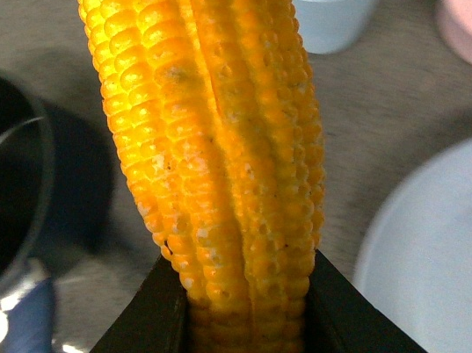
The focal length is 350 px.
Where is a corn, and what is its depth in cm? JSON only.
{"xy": [201, 65], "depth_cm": 6.7}
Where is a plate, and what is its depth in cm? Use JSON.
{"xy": [422, 261], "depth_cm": 20.4}
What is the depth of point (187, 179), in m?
0.07
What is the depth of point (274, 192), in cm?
6.7
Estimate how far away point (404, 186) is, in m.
0.20
